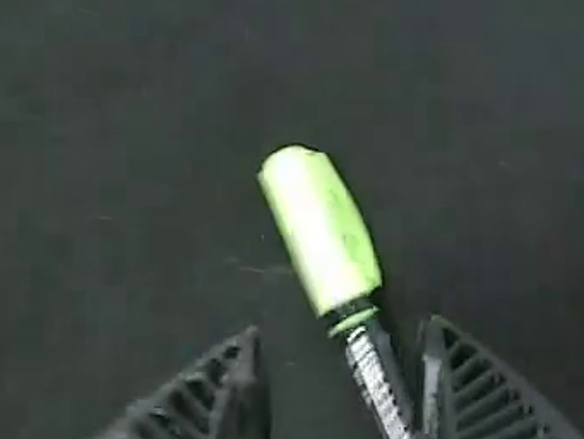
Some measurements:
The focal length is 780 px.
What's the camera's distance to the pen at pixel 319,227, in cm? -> 19.0 cm
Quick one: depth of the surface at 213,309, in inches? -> 7.6 in
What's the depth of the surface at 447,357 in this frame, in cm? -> 11.9 cm
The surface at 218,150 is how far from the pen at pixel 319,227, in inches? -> 1.4 in
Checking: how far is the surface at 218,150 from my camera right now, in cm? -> 20.5 cm
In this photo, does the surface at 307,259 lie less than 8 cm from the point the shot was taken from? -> no
